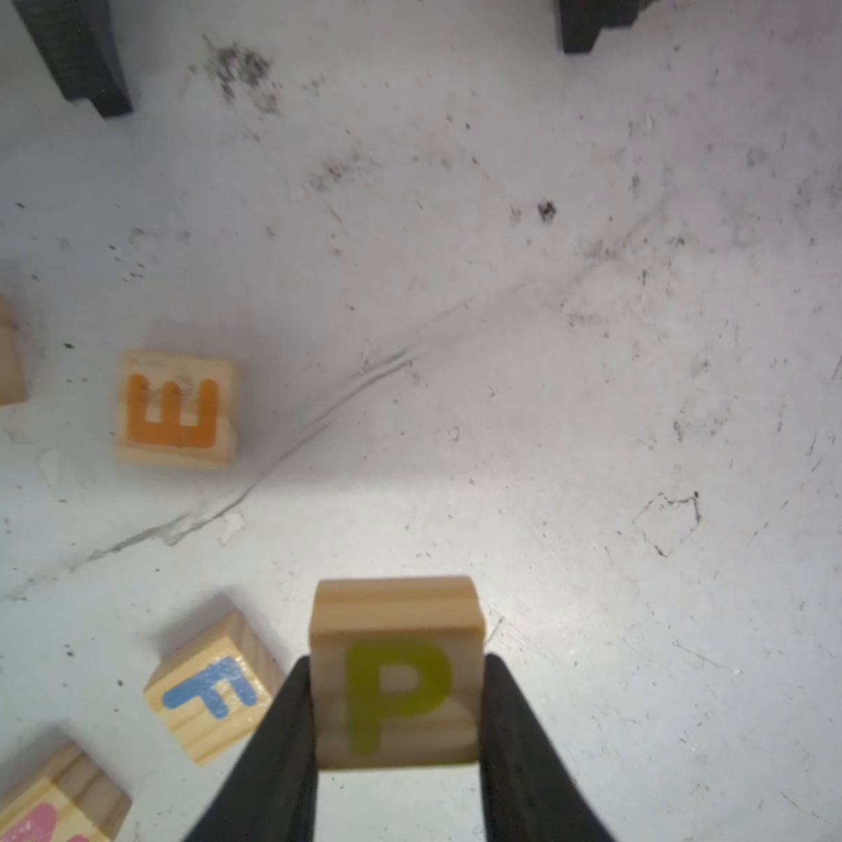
<question>which is deeper the block at 397,633 or the cube at 177,393</question>
<answer>cube</answer>
<question>Tell me how wide the block at 397,633 is. [metres] Leave out the unit.</question>
<answer>0.030</answer>
<question>What gripper opening do I need for the cube at 177,393 in metres? Leave out the unit.</question>
<answer>0.032</answer>
<question>what's the real distance the block at 397,633 to the cube at 177,393
[metres] Leave out the unit.</question>
<answer>0.090</answer>
